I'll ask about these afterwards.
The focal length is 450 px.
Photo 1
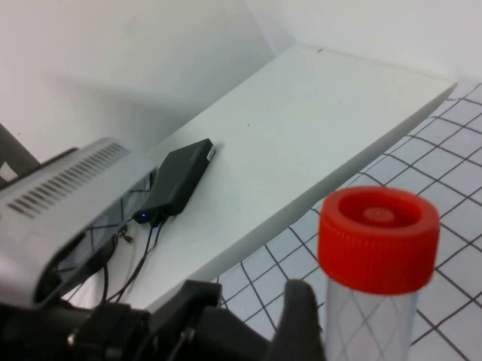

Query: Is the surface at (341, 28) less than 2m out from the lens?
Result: Yes.
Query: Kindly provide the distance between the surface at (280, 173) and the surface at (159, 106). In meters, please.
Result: 0.670m.
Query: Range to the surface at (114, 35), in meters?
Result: 1.170m.
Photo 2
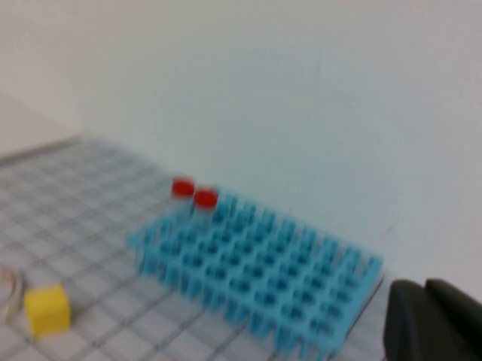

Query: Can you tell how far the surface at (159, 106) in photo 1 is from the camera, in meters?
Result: 1.288m.
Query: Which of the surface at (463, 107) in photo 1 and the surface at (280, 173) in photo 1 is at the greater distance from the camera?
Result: The surface at (280, 173) in photo 1.
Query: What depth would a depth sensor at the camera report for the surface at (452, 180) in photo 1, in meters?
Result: 0.492m.
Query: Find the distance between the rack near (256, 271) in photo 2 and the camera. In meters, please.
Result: 0.521m.
